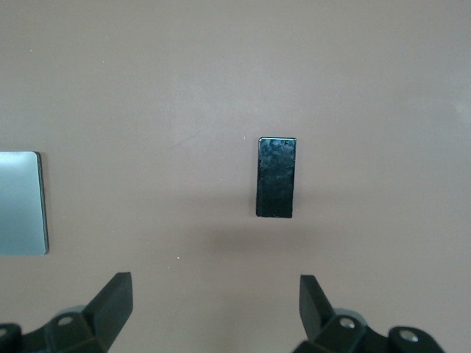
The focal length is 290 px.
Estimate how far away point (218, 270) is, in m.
0.584
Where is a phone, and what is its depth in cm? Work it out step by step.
Pixel: (277, 151)
Edge pixels: (273, 217), (277, 138)
Size in pixels = √((277 − 273)² + (217 − 138)²) = 79 px
Physical size ≈ 15.6 cm
Distance = focal length × physical size / size in pixels = 290 × 15.6 / 79 = 57.3 cm
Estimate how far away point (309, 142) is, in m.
0.553
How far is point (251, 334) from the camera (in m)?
0.598
